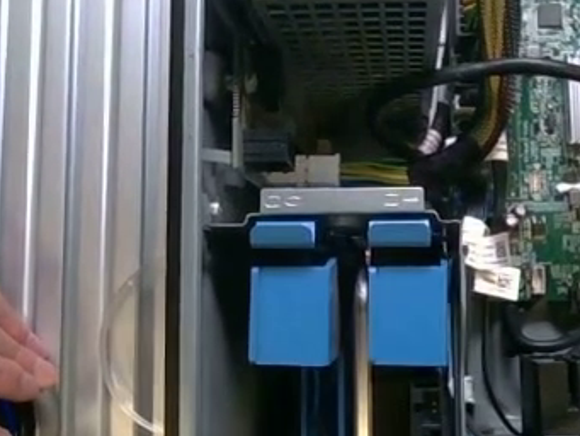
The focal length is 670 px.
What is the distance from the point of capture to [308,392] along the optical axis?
200 mm

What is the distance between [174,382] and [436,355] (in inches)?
2.62

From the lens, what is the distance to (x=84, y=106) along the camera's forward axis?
37.4 cm

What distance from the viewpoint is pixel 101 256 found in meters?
0.36

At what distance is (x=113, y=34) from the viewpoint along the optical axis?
376 millimetres

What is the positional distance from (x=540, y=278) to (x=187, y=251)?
188 mm

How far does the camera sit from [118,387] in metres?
0.35

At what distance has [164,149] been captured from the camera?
364mm

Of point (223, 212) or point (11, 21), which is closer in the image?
point (223, 212)

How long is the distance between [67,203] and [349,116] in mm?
166

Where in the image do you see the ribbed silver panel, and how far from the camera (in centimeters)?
[7, 68], 38.4 centimeters

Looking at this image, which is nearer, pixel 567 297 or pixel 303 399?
pixel 303 399

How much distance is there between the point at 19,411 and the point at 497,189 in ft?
0.80

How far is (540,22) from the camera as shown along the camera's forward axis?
0.31 meters

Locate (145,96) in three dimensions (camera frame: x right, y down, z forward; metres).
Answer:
(-0.075, -0.064, 0.369)

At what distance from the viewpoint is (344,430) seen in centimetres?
18.8

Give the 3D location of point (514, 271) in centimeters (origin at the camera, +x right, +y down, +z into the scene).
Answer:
(8.6, 2.1, 24.8)

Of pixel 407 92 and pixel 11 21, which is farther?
pixel 11 21

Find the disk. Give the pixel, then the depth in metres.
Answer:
[410, 312], 0.174 metres
